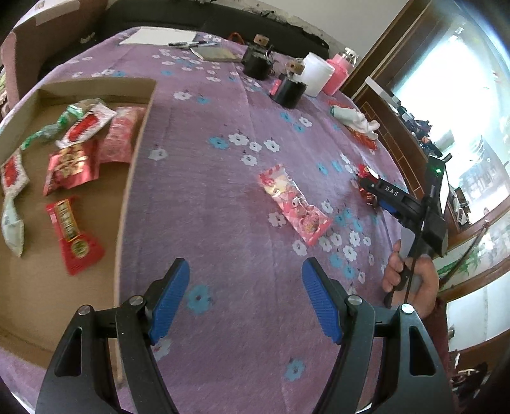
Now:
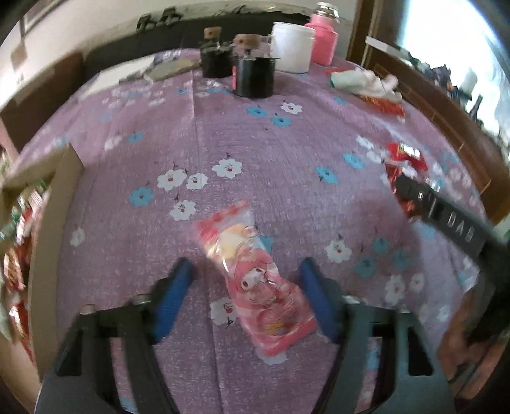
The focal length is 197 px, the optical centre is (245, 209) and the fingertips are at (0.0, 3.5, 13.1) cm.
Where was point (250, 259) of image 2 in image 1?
[294, 193]
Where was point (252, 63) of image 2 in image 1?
[293, 83]
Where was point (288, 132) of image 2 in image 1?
[303, 136]
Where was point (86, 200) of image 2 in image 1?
[165, 130]
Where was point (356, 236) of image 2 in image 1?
[335, 203]
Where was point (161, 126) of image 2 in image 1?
[224, 101]
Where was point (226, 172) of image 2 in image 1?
[271, 147]
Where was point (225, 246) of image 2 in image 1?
[279, 185]
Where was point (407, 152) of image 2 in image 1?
[370, 172]
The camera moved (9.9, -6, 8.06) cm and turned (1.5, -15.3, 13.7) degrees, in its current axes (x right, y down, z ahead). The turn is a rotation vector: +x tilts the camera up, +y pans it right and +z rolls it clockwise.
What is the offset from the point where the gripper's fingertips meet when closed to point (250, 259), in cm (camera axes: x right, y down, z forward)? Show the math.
Same point in image 1: (294, 193)
Lens distortion: small
Without the rotation = (294, 193) rotated by (-1.5, 15.3, -13.7) degrees = (349, 178)
Disparity in x = 349 - 250 = 99 px
Pixels from centre = 349 - 245 = 104 px
Depth = (focal length * move right - pixels from centre * move ahead) / disparity = (197 * 9.9 - 104 * 8.06) / 99 = (1950.3 - 838.24) / 99 = 1112.06 / 99 = 11.2 cm
Right of the camera = (x - centre x) * depth / focal length = (250 - 245) * 11.2 / 197 = 0.3 cm
Down from the camera = (y - centre y) * depth / focal length = (259 - 209) * 11.2 / 197 = 2.8 cm
From the fingertips = (right, down, depth) - fingertips = (0.3, 2.8, 11.2) - (0.0, 3.5, 13.1) = (0.3, -0.7, -1.9) cm
Is that point where the fingertips would close? maybe
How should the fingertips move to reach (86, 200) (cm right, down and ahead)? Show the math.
Same point in image 1: (165, 130)
Lens distortion: too large to triangulate
Depth by eye ~ 14.5 cm
Right of the camera ~ -15.4 cm
Down from the camera ~ -0.8 cm
From the fingertips = (right, down, depth) - fingertips = (-15.4, -0.8, 14.5) - (0.0, 3.5, 13.1) = (-15.4, -4.3, 1.4) cm
Is that point where the fingertips would close? no
